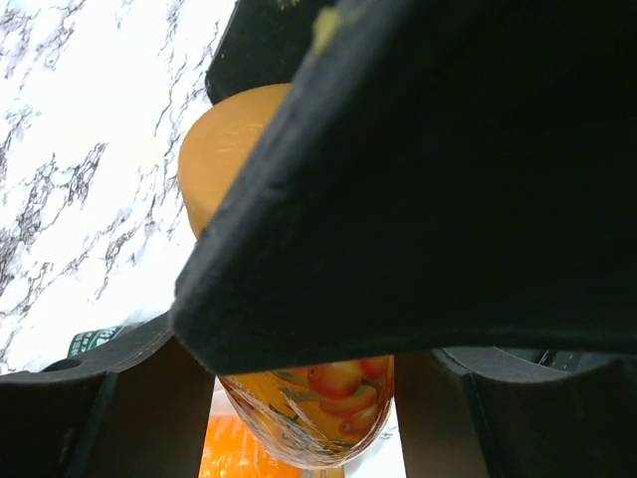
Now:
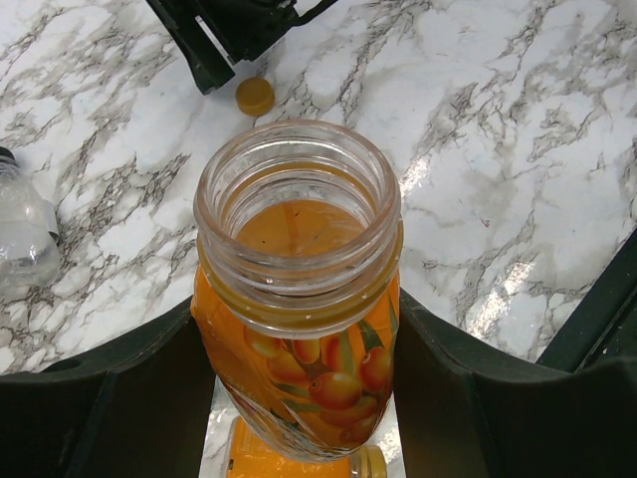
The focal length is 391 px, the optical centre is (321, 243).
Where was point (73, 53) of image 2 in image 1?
out of view
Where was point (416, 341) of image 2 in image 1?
on the gripper
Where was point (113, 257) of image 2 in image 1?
[48, 264]
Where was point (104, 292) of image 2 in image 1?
[44, 302]
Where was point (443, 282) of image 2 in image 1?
hidden
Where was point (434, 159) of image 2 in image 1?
hidden
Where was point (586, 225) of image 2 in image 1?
hidden
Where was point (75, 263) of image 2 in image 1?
[12, 276]
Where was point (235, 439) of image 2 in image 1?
hidden
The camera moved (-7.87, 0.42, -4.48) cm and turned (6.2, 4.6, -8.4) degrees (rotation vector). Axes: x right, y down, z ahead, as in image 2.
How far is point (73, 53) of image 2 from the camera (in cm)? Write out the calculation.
Match in image 1: out of view, so can't triangulate
Depth ≈ 43.4 cm
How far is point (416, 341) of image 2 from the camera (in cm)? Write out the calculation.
Match in image 1: it moves with the camera, so can't triangulate
Depth ≈ 9.6 cm
